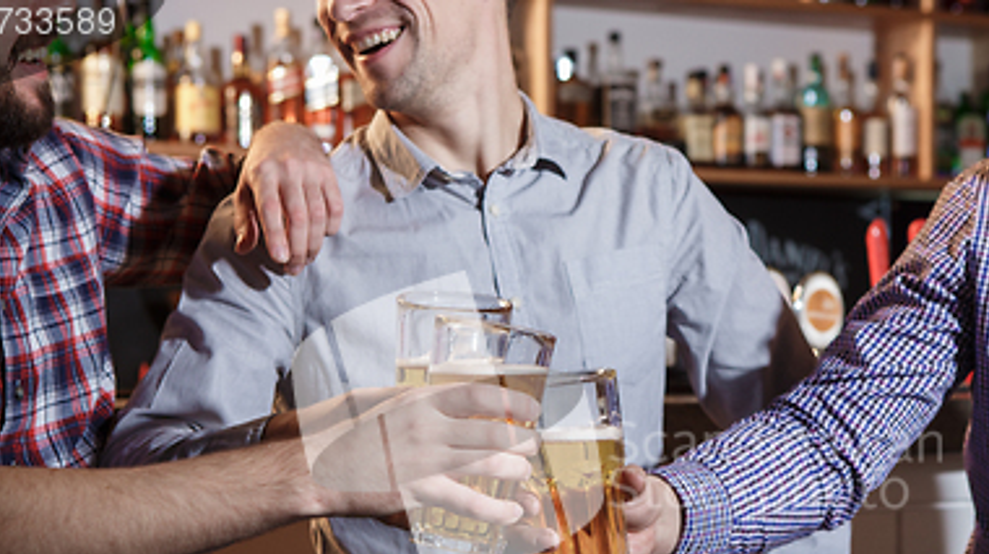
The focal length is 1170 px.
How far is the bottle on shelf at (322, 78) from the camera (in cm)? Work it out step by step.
Edges: (321, 28), (325, 150)
True size ~ 29.5 cm
Size in pixels = sqrt((325 - 321)**2 + (150 - 28)**2) = 122 px
Distance from the camera = focal length * true size / size in pixels = 1170 * 29.5 / 122 = 282.9 cm
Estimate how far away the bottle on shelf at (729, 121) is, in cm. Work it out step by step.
Edges: (726, 64), (728, 165)
True size ~ 28.6 cm
Size in pixels = sqrt((728 - 726)**2 + (165 - 64)**2) = 101 px
Distance from the camera = focal length * true size / size in pixels = 1170 * 28.6 / 101 = 331.3 cm
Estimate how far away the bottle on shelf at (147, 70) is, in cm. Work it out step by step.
Edges: (148, 17), (151, 138)
True size ~ 29.0 cm
Size in pixels = sqrt((151 - 148)**2 + (138 - 17)**2) = 121 px
Distance from the camera = focal length * true size / size in pixels = 1170 * 29.0 / 121 = 280.4 cm
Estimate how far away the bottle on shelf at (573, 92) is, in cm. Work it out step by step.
Edges: (575, 49), (575, 125)
True size ~ 20.6 cm
Size in pixels = 125 - 49 = 76 px
Distance from the camera = focal length * true size / size in pixels = 1170 * 20.6 / 76 = 317.1 cm
